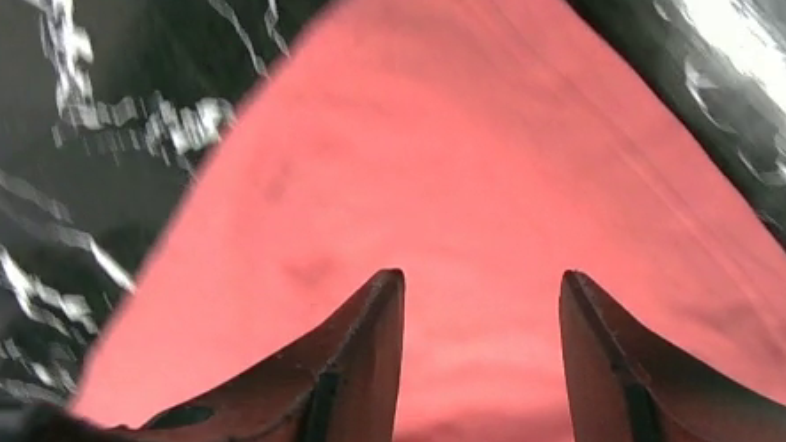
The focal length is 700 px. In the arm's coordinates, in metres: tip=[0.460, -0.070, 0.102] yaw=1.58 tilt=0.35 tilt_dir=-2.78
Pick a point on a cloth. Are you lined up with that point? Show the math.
Cloth: at (451, 132)
Spot straight below the gripper: (518, 110)
Gap right in the image ≈ -0.023 m
Gap up in the image ≈ -0.009 m
Image right, in the arm's axes = (cos(yaw), sin(yaw)) = (cos(1.58), sin(1.58)) = (-0.009, 1.000)
Image up, in the arm's axes = (-sin(yaw), cos(yaw)) = (-1.000, -0.009)
Move = gap right × image right + gap up × image up = -0.023 × (-0.009, 1.000) + (-0.009) × (-1.000, -0.009) = (0.009, -0.023) m
New position = tip + move = (0.460, -0.070) + (0.009, -0.023) = (0.469, -0.093) m
Distance to move = √(0.009² + (-0.023)²) = 0.025 m
Lined up (within 0.02 m)? 0.025 ≥ 0.02, so no
